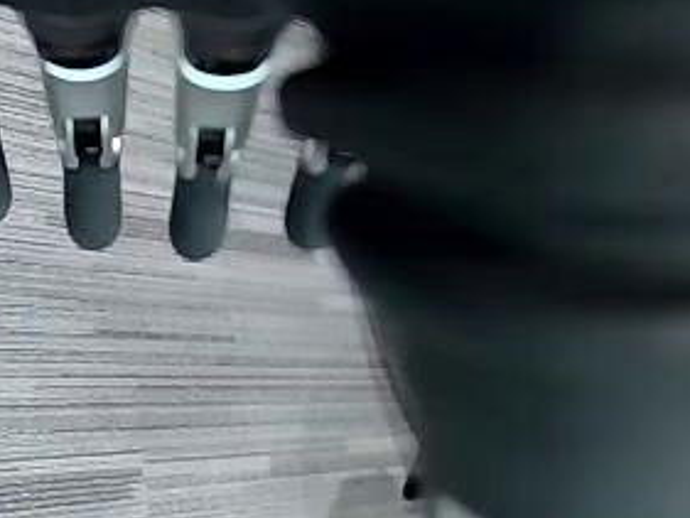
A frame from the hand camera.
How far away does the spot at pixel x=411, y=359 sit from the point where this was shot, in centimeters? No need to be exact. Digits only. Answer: 8
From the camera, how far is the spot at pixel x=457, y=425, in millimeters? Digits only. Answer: 75
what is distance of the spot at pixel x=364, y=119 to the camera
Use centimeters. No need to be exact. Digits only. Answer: 7
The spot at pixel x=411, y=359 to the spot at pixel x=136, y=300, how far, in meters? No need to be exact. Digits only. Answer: 0.67
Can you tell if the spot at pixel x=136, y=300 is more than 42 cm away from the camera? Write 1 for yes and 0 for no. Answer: 1
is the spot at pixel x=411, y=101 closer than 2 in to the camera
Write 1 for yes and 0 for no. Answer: 0
